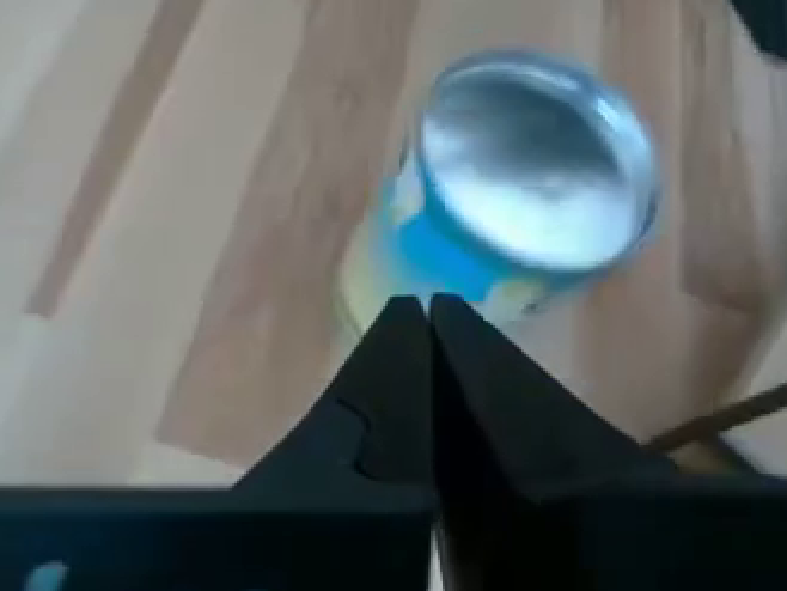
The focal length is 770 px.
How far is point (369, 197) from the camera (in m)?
0.30
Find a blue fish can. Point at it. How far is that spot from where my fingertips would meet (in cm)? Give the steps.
Where the fingertips would meet: pixel (417, 331), depth: about 10.9 cm
Blue fish can: pixel (513, 209), depth: about 18.6 cm
Ahead = object depth - fingertip depth = 18.6 - 10.9 = 7.7 cm
Right of the fingertips: about 3.1 cm
Down from the fingertips: about -1.6 cm
Straight-line distance = sqrt(ahead^2 + right^2 + down^2) = sqrt(7.7^2 + 3.1^2 + (-1.6)^2) = 8.5 cm
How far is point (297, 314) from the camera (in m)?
0.27
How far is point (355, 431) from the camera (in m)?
0.07
